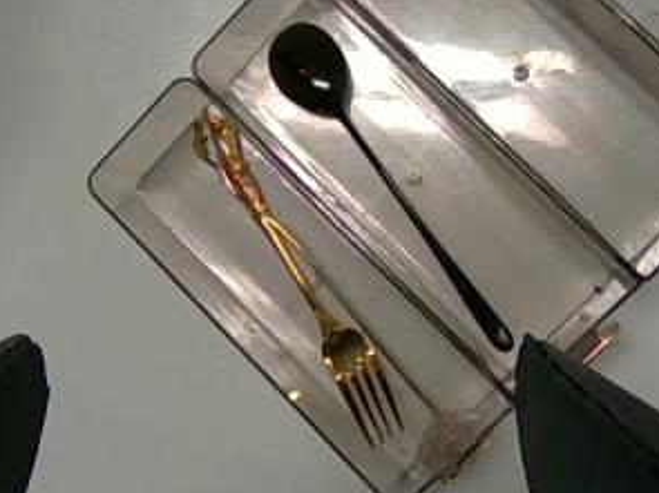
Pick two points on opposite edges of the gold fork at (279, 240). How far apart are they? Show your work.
Physical span ≈ 20.4 cm
Endpoints: (205, 114), (393, 433)
Apparent span = sqrt((393 - 205)^2 + (433 - 114)^2) = 370 px
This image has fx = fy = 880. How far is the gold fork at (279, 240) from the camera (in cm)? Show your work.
Distance = focal length * physical span / apparent span = 880 * 20.4 / 370 = 48.5 cm
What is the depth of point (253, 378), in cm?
49.2
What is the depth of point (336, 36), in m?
0.478
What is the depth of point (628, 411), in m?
0.109
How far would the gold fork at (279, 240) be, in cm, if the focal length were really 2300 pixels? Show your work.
Distance = focal length * physical span / apparent span = 2300 * 20.4 / 370 = 126.8 cm
